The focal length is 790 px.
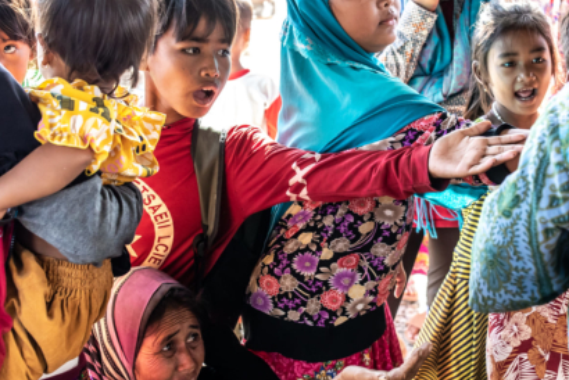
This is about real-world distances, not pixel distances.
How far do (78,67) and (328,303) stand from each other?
0.87 meters

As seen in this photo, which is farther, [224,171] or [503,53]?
[503,53]

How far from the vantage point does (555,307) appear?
1850 mm

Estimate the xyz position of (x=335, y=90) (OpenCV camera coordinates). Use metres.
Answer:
(0.13, -0.26, 2.08)

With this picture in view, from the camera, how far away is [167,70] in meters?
2.05

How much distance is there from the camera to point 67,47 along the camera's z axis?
1.51 m

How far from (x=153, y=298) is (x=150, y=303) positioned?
1 centimetres

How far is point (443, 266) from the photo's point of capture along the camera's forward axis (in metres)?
2.98

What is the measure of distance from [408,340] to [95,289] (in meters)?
2.66

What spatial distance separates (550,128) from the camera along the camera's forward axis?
112cm

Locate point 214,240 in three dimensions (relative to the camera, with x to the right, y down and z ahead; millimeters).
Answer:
(-183, 133, 2067)

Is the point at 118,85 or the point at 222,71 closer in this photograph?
the point at 118,85

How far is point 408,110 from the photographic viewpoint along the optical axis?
1957 millimetres

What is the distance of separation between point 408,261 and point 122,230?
1839 millimetres

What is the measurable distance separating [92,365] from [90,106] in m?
0.83

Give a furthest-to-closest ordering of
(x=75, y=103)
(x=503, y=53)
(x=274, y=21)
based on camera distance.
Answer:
1. (x=274, y=21)
2. (x=503, y=53)
3. (x=75, y=103)

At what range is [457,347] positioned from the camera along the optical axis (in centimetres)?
230

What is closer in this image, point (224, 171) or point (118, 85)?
point (118, 85)

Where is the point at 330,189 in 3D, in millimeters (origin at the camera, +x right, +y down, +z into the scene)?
(109, -1, 1860)

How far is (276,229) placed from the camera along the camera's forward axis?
81.4 inches

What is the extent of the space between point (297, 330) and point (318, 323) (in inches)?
2.3

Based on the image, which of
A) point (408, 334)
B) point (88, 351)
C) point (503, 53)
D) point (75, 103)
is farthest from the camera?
point (408, 334)

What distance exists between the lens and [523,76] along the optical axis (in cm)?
257
